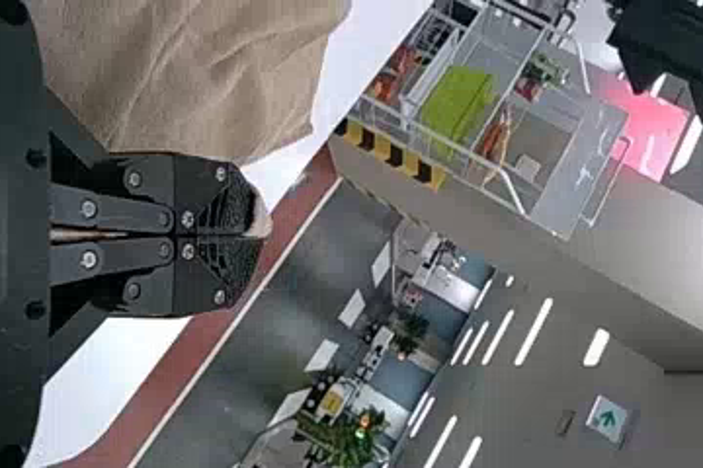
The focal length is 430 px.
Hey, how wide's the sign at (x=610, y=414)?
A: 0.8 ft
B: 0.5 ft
A
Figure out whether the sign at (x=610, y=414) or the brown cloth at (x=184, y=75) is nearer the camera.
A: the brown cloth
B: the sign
A
